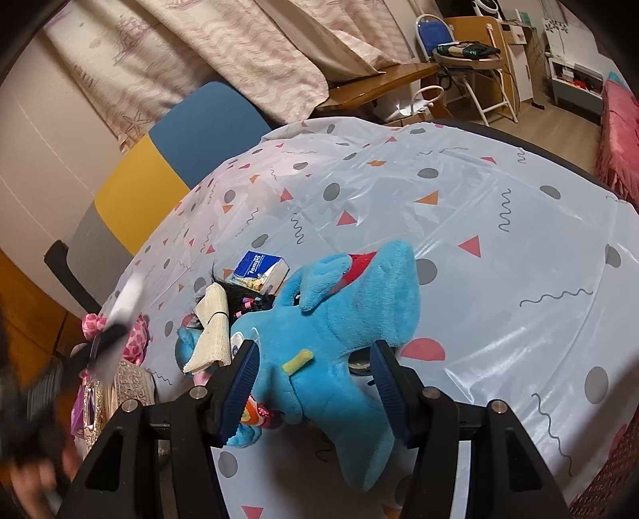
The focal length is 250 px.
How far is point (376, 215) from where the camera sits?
11.46 inches

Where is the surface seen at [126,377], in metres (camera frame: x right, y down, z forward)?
(-0.271, 0.142, 0.255)

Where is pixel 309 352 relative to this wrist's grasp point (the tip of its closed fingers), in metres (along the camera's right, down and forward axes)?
(-0.004, 0.009, 0.016)

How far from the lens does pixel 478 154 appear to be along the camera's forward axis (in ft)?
0.862

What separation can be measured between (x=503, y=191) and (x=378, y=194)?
0.169 m

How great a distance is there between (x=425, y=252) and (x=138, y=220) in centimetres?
97.5

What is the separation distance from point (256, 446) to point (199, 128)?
0.933 metres

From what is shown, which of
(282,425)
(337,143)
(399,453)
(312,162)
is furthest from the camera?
(337,143)

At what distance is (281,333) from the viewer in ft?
0.550

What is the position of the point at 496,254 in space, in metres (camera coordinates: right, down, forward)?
(0.173, -0.023, 0.185)

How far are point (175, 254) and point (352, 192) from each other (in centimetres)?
46.6

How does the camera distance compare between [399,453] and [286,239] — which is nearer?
[399,453]

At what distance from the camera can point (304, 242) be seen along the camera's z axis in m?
0.328

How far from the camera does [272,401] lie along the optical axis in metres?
0.150

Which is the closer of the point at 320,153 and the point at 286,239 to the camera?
the point at 286,239

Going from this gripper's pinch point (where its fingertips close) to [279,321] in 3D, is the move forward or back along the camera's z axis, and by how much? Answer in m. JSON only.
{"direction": "forward", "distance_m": 0.047}

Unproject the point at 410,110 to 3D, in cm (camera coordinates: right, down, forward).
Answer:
(34.1, -59.5, 66.7)

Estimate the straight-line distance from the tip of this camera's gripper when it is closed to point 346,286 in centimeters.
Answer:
4.6

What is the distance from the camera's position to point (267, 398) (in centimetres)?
15.1

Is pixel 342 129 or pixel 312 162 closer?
pixel 312 162

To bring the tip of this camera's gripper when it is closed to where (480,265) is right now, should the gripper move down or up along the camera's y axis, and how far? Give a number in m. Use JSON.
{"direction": "up", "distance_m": 0.049}

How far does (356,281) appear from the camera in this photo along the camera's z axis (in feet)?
0.496

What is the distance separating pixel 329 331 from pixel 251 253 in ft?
0.702

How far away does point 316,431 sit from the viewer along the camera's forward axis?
7.07 inches

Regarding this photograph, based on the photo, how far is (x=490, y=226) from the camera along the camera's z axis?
0.203m

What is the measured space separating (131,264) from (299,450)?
2.633ft

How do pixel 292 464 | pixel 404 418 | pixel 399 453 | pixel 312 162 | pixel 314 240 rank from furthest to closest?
pixel 312 162, pixel 314 240, pixel 292 464, pixel 399 453, pixel 404 418
